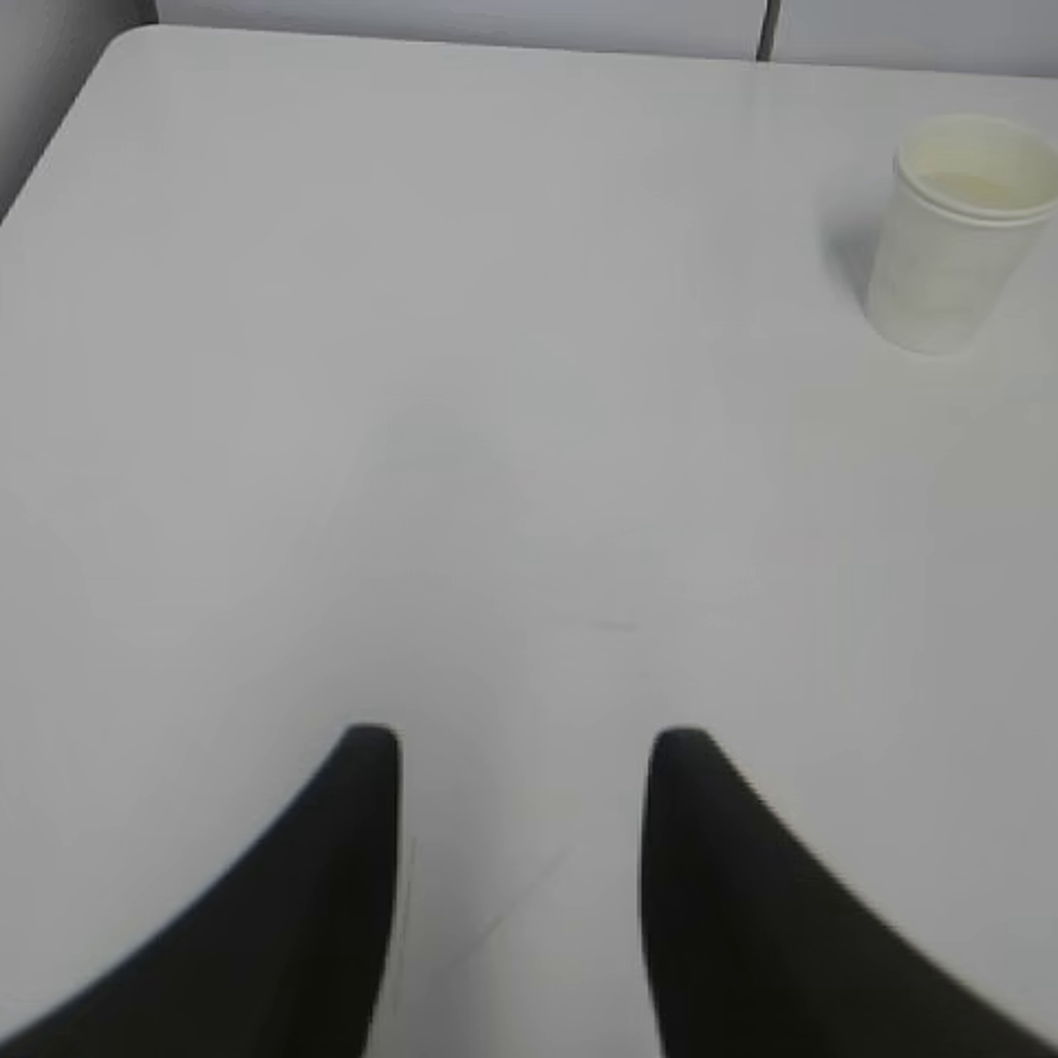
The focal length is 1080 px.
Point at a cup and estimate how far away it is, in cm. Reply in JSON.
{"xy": [979, 181], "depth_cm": 49.7}
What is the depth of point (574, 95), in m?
0.645
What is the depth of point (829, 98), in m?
0.641
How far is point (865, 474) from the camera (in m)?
0.456
